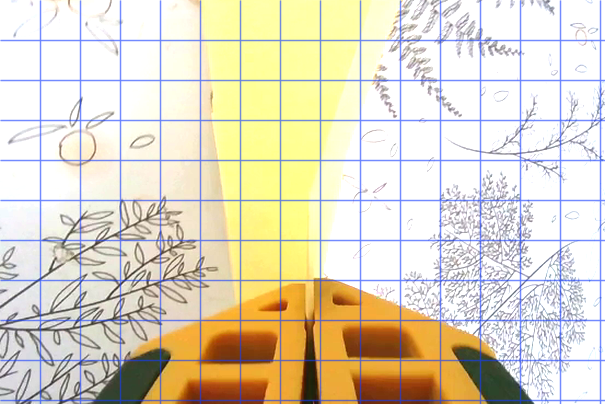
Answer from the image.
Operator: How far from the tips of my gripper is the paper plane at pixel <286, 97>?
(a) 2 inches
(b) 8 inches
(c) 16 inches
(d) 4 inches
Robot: a
